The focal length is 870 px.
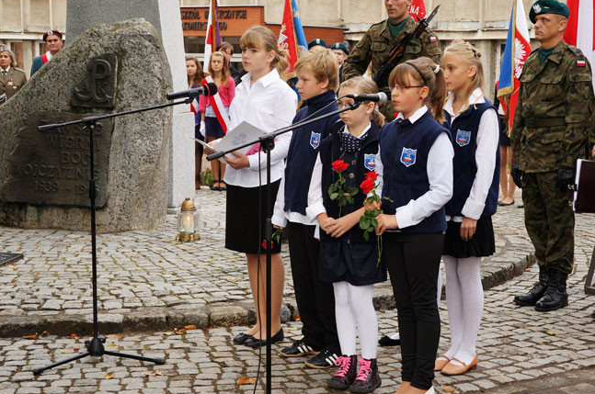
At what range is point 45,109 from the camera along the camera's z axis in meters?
9.30

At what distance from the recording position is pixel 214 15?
1539 cm

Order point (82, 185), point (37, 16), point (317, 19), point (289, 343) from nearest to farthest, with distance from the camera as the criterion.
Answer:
1. point (289, 343)
2. point (82, 185)
3. point (317, 19)
4. point (37, 16)

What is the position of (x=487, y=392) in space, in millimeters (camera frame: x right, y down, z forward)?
(1077, 1108, 4923)

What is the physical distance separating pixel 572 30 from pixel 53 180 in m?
5.97

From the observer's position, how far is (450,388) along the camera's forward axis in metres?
4.98

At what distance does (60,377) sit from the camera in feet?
16.6

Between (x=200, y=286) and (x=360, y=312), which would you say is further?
(x=200, y=286)

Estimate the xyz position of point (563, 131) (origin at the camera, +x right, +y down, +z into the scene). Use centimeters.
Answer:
(204, -50, 669)

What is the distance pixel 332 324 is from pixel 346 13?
21.7 metres

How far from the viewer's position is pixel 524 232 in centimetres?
992

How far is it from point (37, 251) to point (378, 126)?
14.8 feet

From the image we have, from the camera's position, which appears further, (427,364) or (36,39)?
(36,39)

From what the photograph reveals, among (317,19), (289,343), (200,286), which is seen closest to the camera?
(289,343)

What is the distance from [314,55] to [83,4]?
600 cm

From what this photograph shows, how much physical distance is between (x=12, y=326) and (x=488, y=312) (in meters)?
3.52

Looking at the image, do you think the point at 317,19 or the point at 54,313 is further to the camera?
the point at 317,19

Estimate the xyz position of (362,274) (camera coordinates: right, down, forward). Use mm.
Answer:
(358, 424, 4775)

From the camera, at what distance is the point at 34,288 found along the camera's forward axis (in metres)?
6.82

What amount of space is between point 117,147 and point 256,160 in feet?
13.1

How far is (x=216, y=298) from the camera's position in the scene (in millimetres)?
6641

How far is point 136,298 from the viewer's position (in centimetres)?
659

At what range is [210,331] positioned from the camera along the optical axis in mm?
6133
